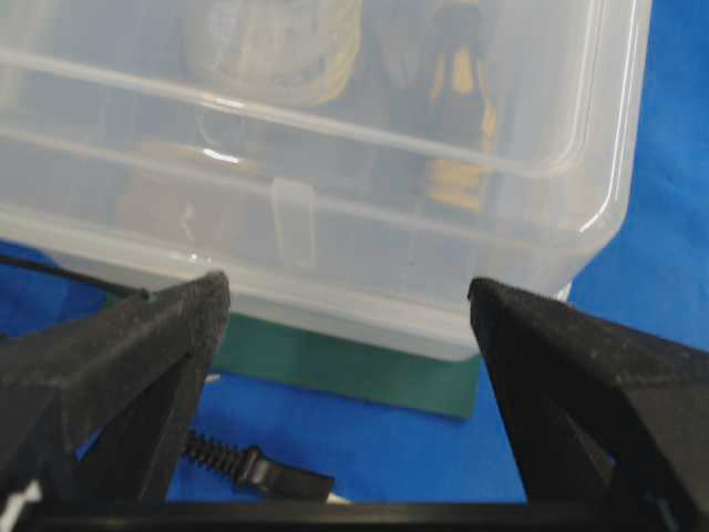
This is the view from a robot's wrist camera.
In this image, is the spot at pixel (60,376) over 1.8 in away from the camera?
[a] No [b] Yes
b
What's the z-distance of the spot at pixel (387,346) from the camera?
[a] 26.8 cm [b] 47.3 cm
a
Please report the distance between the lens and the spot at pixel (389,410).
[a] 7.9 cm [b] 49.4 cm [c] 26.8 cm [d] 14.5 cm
c
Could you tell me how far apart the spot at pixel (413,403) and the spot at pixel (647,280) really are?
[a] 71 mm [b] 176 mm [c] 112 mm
c
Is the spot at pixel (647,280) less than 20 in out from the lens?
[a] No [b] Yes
b
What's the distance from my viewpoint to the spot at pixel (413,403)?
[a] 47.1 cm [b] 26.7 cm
b
